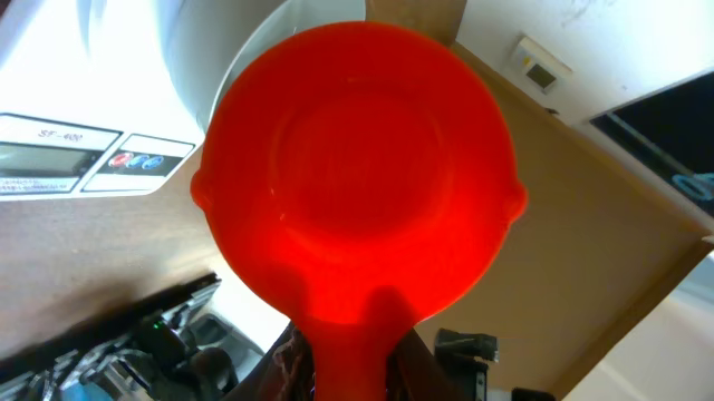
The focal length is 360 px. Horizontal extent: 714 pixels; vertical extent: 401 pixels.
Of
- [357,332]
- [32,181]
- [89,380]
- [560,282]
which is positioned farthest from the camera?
[560,282]

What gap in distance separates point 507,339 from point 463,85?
1.022 meters

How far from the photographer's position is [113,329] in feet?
1.458

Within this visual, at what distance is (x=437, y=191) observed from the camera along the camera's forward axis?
8.6 centimetres

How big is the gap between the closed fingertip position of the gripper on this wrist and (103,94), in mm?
183

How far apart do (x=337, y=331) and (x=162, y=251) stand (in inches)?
16.56

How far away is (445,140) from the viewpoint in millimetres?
84

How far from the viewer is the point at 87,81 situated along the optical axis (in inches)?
6.85

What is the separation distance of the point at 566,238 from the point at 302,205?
3.306 feet

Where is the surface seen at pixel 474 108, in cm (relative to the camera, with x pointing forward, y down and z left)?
(8.2, -2.1, -2.7)

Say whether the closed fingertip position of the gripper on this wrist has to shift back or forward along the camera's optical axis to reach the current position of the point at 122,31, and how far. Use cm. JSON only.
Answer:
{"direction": "forward", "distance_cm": 6.2}

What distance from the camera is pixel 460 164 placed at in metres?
0.084

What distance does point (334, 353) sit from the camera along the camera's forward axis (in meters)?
0.079

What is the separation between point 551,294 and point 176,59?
101.0 cm

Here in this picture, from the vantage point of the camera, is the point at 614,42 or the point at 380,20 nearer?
the point at 380,20

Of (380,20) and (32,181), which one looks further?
(380,20)

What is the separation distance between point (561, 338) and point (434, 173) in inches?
41.72

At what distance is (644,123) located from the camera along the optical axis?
740 millimetres

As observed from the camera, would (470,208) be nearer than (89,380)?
Yes

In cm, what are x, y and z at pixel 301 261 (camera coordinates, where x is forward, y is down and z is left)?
(8.5, 1.4, 1.3)

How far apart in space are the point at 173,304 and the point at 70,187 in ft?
1.242

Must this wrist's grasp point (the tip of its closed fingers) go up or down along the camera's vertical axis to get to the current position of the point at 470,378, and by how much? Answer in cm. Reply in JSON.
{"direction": "down", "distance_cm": 16.2}

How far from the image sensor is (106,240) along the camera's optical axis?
324mm

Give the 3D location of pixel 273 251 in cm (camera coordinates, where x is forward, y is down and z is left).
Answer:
(8.3, 1.2, 1.9)

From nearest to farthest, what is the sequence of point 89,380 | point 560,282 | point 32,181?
point 32,181
point 89,380
point 560,282

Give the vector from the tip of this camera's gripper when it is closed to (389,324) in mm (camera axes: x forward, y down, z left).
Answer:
(-13, -6, -8)

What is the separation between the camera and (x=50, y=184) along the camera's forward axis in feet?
0.688
